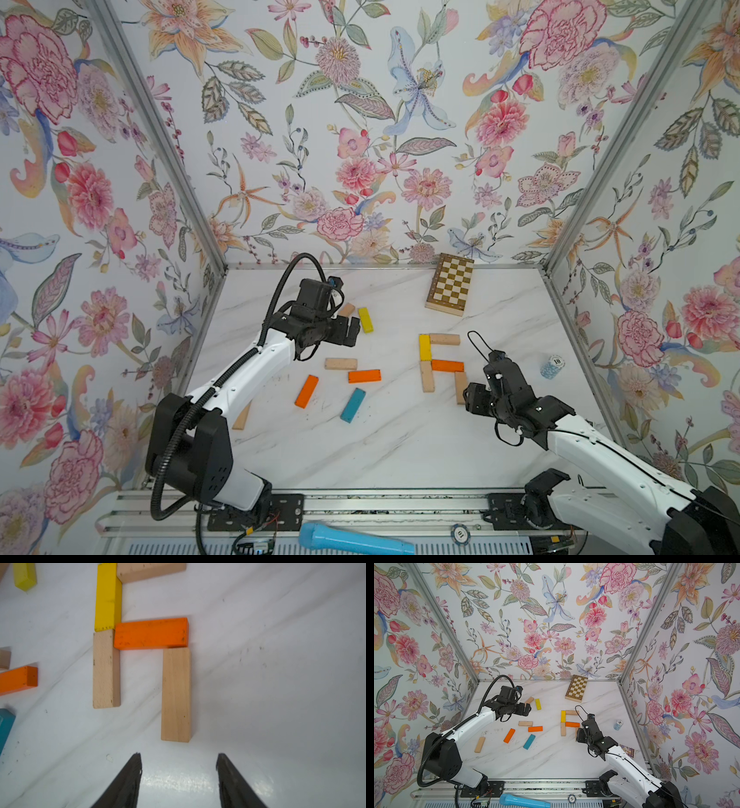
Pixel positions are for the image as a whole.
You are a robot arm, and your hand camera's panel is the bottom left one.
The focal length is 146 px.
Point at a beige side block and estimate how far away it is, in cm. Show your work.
Location: (176, 694)
Endpoints: (161, 694), (191, 694)
Size in the image = 191 - 161 = 30 px
Physical size ≈ 3.0 cm
Depth = focal length * physical size / size in the image = 146 * 3.0 / 30 = 14.6 cm
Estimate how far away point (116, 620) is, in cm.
18.2
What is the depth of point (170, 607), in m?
0.176
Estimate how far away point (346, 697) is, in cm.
12.6
